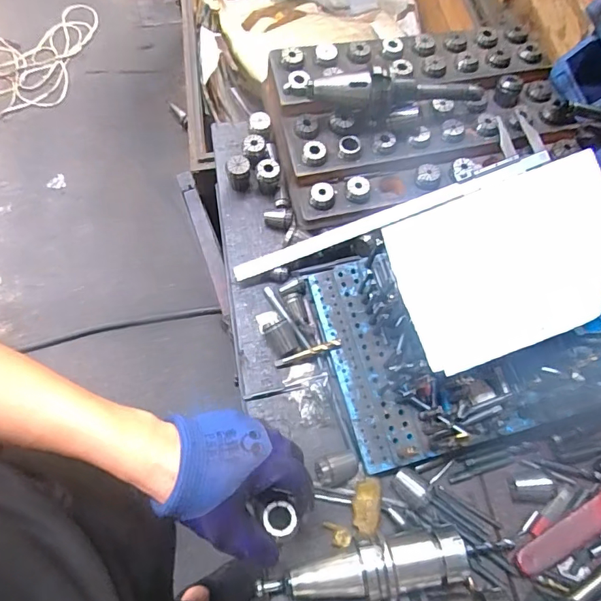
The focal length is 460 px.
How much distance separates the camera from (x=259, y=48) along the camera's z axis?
111.8 centimetres

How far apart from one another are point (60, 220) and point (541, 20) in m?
1.336

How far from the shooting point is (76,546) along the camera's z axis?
33.0 centimetres

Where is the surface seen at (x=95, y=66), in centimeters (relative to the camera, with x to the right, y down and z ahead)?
(-72.4, -82.5, 160.6)

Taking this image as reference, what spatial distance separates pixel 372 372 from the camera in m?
0.501

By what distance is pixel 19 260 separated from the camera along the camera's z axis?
4.465 feet

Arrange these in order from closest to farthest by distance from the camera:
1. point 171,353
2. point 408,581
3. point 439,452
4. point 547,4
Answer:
point 408,581 < point 439,452 < point 547,4 < point 171,353

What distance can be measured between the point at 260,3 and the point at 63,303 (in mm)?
989

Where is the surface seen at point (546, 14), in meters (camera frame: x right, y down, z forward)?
(0.411, -0.478, 0.761)

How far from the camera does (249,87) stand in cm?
101.4

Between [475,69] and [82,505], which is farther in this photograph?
[475,69]

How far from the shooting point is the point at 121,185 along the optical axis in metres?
1.504

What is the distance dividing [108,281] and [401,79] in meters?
1.098

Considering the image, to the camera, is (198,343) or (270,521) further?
(198,343)

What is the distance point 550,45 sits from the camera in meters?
0.755

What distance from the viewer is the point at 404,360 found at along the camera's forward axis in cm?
49.3

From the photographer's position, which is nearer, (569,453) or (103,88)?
(569,453)

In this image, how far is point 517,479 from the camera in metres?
0.474

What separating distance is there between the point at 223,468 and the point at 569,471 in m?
0.380

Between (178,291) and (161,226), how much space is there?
0.785 feet

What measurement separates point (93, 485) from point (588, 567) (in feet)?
1.634

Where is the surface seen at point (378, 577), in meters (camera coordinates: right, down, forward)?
(0.071, 0.252, 0.413)

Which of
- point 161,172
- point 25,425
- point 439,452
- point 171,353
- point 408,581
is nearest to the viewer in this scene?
point 25,425
